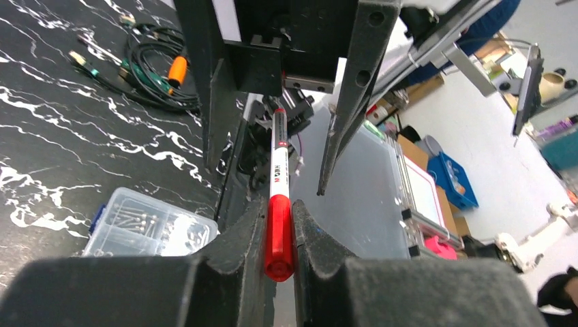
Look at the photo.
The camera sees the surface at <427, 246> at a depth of 79.0 centimetres.
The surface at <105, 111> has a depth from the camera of 43.0 centimetres.
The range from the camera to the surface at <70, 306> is 3.1 centimetres.
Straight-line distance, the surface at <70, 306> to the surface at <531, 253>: 97.8 centimetres.
